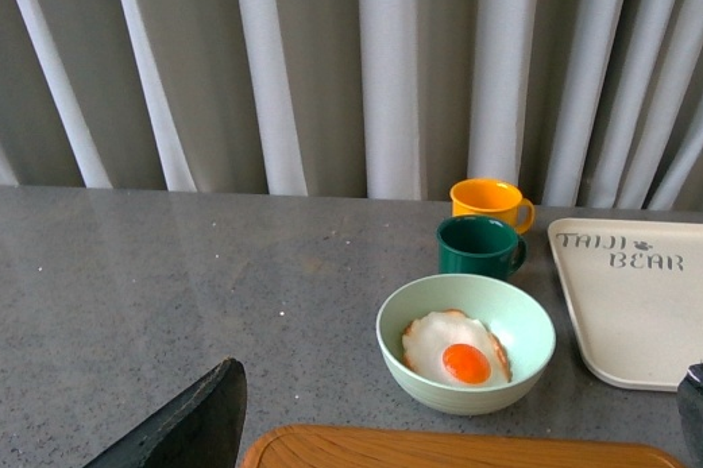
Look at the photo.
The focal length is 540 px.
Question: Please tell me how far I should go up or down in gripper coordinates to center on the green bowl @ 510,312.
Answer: 7.3 in down.

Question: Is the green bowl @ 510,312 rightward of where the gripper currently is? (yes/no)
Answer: Yes.

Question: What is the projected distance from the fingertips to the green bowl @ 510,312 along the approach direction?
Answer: 11.2 in.

